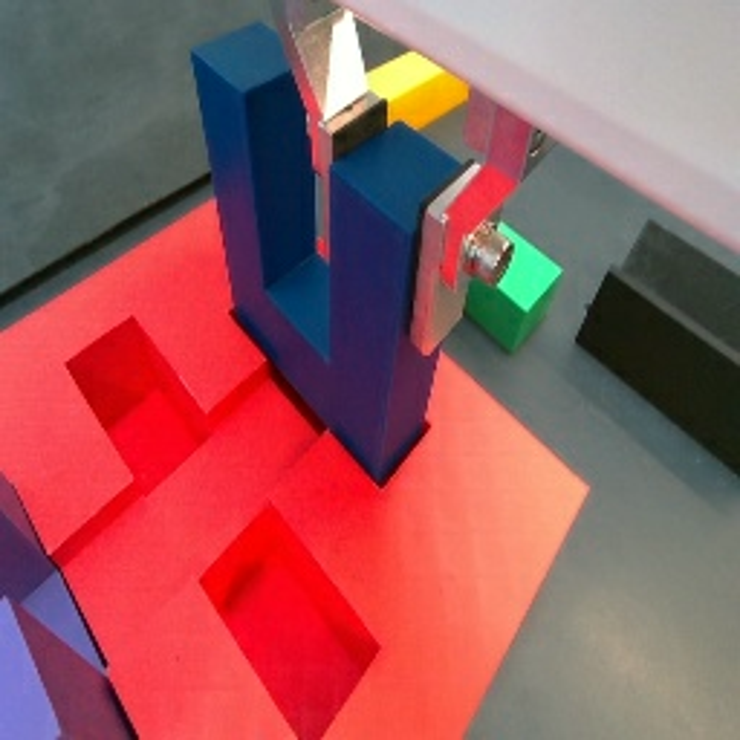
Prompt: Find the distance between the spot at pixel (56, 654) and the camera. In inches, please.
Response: I'd say 4.6 in.

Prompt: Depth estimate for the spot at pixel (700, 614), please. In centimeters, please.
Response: About 22.2 cm.

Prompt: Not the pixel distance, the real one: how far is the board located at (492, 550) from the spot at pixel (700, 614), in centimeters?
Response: It's about 13.2 cm.

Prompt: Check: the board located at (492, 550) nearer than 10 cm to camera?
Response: No

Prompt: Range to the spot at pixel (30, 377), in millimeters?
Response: The depth is 199 mm.

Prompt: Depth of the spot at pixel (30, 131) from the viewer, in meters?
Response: 0.291 m from the camera.

